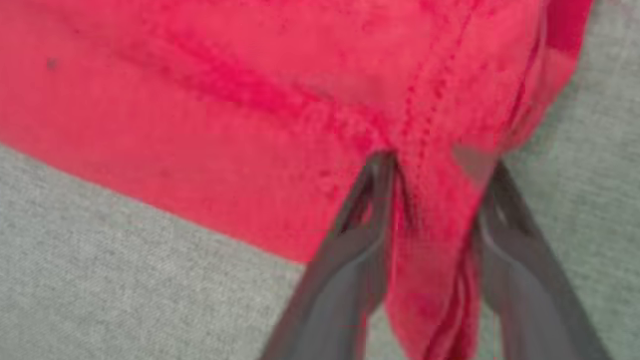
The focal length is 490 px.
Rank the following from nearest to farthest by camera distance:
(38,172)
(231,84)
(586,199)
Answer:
(586,199) → (231,84) → (38,172)

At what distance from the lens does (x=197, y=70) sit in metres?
0.138

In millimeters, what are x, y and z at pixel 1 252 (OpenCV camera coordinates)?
(-101, 23, 181)

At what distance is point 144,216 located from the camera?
0.154 m

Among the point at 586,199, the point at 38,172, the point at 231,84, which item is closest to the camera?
the point at 586,199

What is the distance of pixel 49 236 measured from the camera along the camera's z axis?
0.558 ft

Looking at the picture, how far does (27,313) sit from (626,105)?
0.191 meters

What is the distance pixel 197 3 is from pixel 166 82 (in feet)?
0.074

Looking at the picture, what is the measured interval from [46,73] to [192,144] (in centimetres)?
5.1

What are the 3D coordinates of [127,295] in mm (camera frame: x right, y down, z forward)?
(-55, 33, 161)

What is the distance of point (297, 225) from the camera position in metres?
0.130

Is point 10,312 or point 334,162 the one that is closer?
point 334,162

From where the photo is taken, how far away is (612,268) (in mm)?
104

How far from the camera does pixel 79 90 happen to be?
0.147 metres

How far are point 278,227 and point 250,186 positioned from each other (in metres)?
0.013

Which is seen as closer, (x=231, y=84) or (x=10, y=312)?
(x=231, y=84)

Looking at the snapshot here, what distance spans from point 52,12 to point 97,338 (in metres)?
0.099

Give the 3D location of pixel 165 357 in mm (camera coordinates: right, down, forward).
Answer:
(-44, 51, 158)

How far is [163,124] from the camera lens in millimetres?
138

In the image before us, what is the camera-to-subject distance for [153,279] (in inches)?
6.13

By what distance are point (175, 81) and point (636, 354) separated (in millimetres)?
135

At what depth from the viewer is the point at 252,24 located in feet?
0.427
